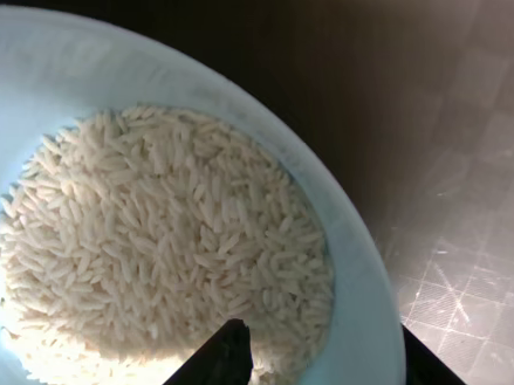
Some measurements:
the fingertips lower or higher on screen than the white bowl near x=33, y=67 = lower
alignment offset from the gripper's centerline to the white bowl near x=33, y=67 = 0.06 meters to the left / 0.06 meters up
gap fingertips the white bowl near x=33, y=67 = 0.09 meters
